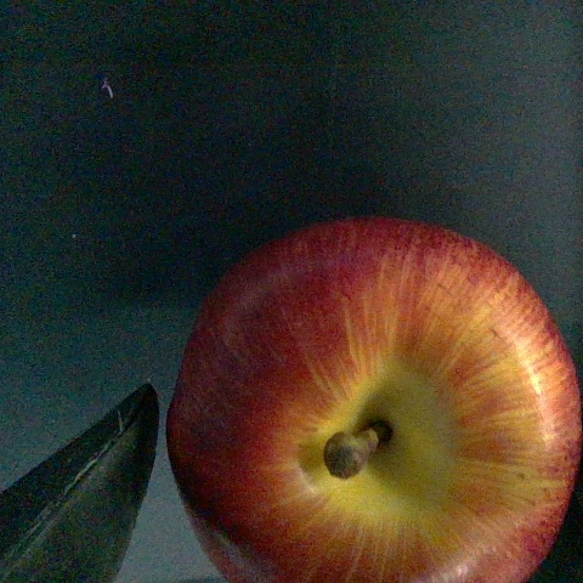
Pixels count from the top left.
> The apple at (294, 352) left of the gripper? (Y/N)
Y
